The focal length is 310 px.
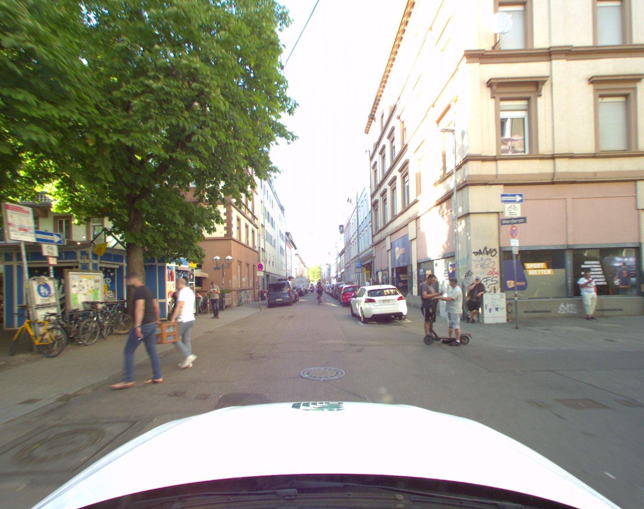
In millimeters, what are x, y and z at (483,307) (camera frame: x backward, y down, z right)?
(-11056, 1874, 5634)

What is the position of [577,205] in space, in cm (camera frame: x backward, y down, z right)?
(-1183, -168, 921)

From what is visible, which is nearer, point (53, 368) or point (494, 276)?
point (53, 368)

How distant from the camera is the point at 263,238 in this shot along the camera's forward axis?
124 feet

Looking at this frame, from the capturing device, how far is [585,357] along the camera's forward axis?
6.20m

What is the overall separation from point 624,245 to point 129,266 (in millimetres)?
17634

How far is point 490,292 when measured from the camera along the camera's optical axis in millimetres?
11107

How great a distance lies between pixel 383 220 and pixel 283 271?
36.3 meters

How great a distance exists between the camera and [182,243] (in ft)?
38.2

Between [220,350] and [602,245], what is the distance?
13.5 meters

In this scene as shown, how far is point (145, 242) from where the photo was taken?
10755 millimetres

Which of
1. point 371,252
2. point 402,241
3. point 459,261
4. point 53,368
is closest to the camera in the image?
point 53,368

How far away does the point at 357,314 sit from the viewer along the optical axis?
15503 millimetres

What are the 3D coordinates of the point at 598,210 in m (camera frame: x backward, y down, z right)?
(-11.85, -1.53, 9.95)

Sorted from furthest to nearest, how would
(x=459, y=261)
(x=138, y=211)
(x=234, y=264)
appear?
(x=234, y=264)
(x=459, y=261)
(x=138, y=211)

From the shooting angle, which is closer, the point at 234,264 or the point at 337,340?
the point at 337,340

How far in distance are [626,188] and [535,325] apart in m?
6.41

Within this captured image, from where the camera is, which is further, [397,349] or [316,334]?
[316,334]

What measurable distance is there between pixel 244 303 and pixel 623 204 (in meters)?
22.5

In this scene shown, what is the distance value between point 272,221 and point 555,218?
3860 centimetres

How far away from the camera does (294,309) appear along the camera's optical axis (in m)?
19.3

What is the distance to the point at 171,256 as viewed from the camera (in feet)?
41.2

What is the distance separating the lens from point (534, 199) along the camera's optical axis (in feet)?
38.8
